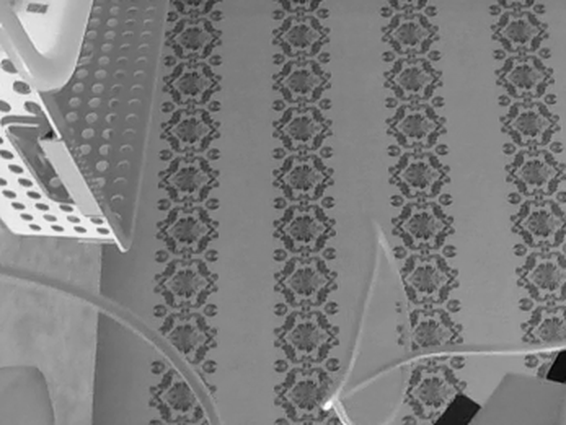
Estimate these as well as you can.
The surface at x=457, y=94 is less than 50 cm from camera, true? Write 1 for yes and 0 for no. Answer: 0
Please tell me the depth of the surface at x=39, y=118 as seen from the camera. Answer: 31.6 cm.
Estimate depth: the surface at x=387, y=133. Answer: 74.7 cm.
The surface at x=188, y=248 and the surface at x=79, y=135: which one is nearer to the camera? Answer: The surface at x=79, y=135.
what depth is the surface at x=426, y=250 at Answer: 71.8 cm.
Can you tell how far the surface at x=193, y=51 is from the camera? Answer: 77.7 cm.
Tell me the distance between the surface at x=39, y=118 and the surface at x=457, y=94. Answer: 55.3 cm.
